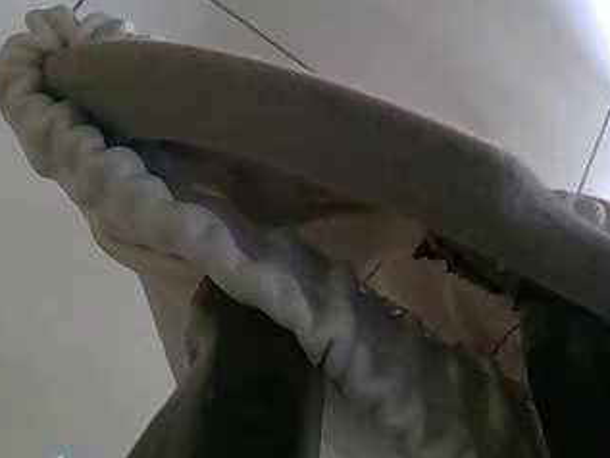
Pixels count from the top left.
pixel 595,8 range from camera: 95.0 centimeters.
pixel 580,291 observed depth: 6.8 centimeters.
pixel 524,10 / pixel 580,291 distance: 91.1 centimeters.
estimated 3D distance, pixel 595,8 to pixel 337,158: 98.6 centimeters.
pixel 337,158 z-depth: 7.2 centimeters.
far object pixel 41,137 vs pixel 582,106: Pixel 582,106.
